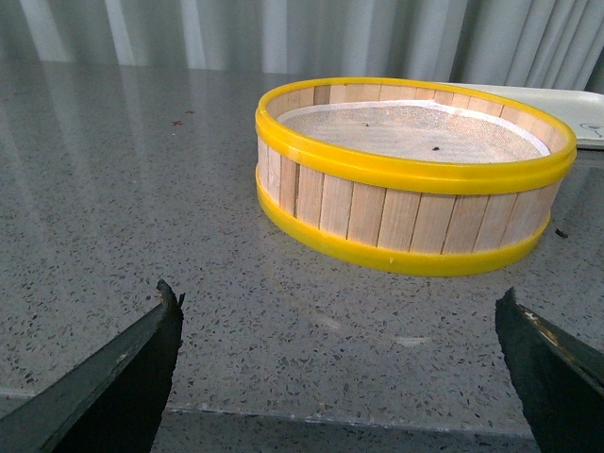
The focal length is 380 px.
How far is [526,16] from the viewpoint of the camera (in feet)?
2.150

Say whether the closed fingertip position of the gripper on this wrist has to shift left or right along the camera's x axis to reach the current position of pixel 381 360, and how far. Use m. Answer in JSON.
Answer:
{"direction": "right", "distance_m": 0.027}

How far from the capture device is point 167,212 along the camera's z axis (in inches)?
10.45

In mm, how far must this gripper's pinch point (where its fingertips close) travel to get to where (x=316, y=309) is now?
92

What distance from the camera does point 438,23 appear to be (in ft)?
2.202

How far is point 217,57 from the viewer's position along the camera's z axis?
0.729 meters

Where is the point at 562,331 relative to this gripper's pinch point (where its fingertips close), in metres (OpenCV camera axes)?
(0.050, 0.001, -0.017)

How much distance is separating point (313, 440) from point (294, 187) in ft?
0.445

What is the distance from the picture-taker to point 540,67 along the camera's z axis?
0.691 m

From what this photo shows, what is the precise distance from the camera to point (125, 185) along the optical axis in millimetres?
300

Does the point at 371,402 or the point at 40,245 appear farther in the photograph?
the point at 40,245

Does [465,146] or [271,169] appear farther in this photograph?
[465,146]

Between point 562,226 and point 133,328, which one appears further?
point 562,226

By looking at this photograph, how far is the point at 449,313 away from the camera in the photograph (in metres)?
0.194

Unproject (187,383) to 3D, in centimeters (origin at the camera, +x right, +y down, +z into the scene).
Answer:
(-4.7, 6.2, 15.4)

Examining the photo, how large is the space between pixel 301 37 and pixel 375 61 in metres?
0.147

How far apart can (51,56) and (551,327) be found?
0.922m

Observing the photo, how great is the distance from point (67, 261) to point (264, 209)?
0.124 m

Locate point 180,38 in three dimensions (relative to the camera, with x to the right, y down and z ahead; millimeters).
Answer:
(-234, -375, 722)

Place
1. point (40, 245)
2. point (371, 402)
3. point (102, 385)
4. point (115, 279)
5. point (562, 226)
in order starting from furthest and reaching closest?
1. point (562, 226)
2. point (40, 245)
3. point (115, 279)
4. point (371, 402)
5. point (102, 385)

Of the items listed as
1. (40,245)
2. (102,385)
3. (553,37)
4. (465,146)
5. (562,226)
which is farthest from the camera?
(553,37)

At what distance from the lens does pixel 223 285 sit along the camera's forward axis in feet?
0.671

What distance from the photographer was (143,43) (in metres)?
0.719

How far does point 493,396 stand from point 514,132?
24.0 centimetres

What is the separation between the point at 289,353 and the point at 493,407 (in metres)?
0.086

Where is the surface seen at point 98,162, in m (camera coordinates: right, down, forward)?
(-0.182, -0.062, 0.335)

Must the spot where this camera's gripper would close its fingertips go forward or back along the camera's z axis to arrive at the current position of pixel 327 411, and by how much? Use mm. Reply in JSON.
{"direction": "forward", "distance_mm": 45}
